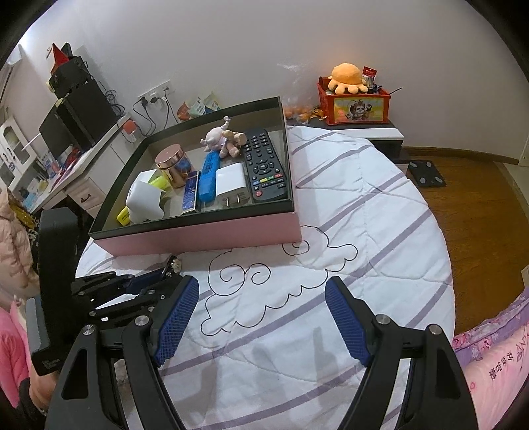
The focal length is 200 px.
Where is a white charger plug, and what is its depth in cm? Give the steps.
Pixel: (230, 178)
Edge pixels: (216, 188), (246, 181)
Apparent size = √((246 - 216)² + (188 - 181)²) = 31 px
Physical size ≈ 3.7 cm
Depth = focal length × physical size / apparent size = 200 × 3.7 / 31 = 23.9 cm
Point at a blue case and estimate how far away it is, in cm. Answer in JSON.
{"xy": [212, 163], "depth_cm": 27.8}
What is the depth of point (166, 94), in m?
0.903
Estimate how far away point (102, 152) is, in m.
0.803
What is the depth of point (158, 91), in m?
0.872
